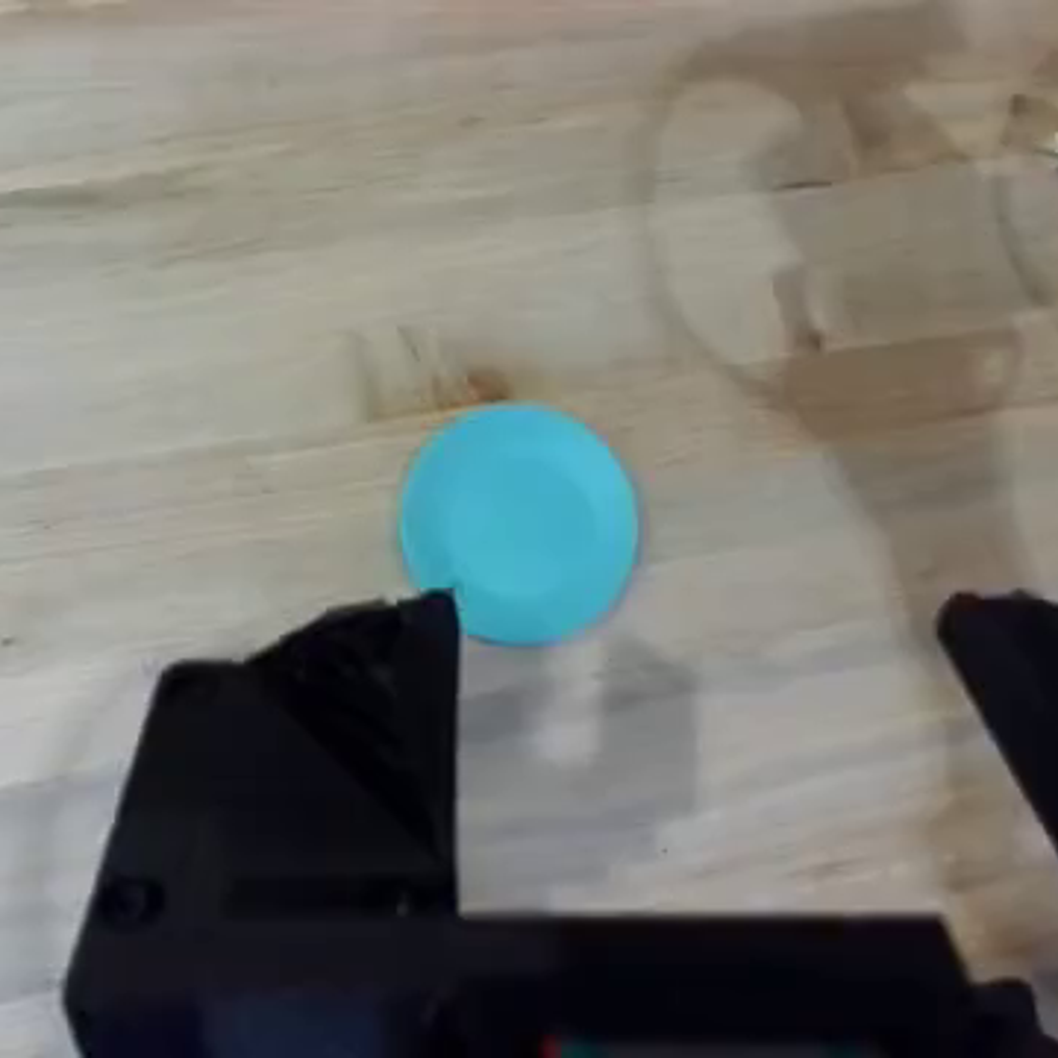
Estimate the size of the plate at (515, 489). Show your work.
Real size ≈ 11.4 cm
Edges: (518, 407), (518, 645)
Size in the image = 645 − 407 = 238 px
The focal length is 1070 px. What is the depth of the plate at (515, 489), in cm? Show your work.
Depth = focal length × real size / size in the image = 1070 × 11.4 / 238 = 51.3 cm
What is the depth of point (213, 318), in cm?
51.4
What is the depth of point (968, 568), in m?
0.541
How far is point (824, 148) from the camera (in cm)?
56.4
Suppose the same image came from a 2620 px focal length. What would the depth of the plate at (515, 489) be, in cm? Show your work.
Depth = focal length × real size / size in the image = 2620 × 11.4 / 238 = 125.5 cm
